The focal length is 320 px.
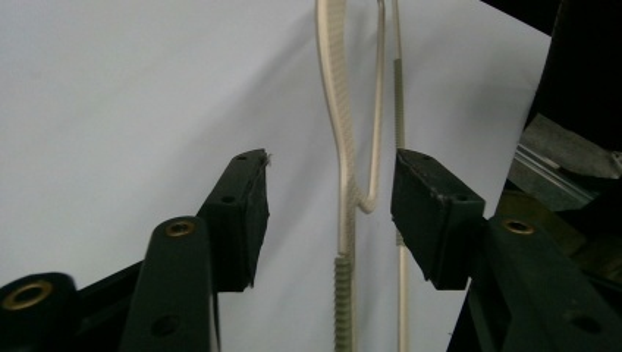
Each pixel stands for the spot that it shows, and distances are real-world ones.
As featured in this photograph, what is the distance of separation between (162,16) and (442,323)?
0.343 meters

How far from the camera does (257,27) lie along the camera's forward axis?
31.0 cm

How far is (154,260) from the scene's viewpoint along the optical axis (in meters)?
0.063

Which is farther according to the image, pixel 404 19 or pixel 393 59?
pixel 404 19

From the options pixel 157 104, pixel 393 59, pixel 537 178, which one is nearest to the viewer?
pixel 157 104

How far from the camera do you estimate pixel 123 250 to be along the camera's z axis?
19.1 cm

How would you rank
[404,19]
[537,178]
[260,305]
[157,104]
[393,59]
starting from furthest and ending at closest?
[537,178], [404,19], [393,59], [157,104], [260,305]

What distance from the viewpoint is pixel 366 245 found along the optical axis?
22.5 centimetres

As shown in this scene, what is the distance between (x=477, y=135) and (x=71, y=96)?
345mm

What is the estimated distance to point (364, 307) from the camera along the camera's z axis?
20.4 cm

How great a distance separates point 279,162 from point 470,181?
0.165 m

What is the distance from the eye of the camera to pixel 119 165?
0.709 feet

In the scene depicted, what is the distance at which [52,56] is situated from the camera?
247mm

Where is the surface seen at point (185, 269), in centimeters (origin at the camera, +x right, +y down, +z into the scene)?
(-2.4, 1.8, 6.1)

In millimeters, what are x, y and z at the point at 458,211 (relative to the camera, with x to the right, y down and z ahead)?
(37, 9, 78)

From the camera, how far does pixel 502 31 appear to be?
0.400 metres

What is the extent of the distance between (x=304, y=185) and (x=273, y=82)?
0.335 feet

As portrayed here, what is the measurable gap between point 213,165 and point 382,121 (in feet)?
0.494

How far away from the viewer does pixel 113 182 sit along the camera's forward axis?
0.688ft

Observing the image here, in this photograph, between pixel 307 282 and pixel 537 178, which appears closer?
pixel 307 282

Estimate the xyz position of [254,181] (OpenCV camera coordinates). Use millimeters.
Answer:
(-16, 2, 90)

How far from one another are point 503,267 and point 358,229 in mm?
166
